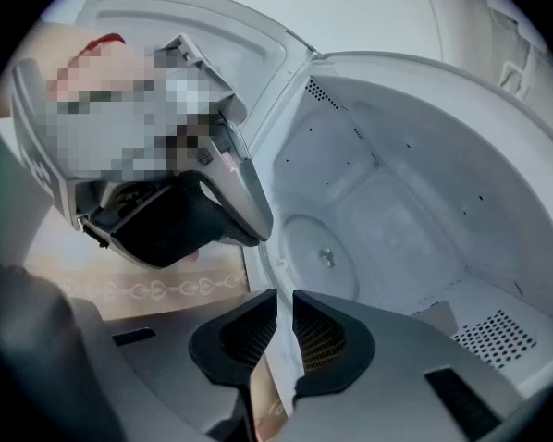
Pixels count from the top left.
1. i need the depth for pixel (260,167)
[A] 52.0cm
[B] 21.0cm
[C] 13.4cm
[D] 33.1cm
B
2. closer one? pixel (200,300) / pixel (380,208)
[A] pixel (380,208)
[B] pixel (200,300)
B
3. How far off is pixel (260,167) from pixel (200,300)?
[A] 10.5cm
[B] 19.3cm
[C] 5.8cm
[D] 35.3cm
B
4. From the camera, how far is pixel (374,301)?
[A] 20.3cm
[B] 9.4cm
[C] 4.4cm
A
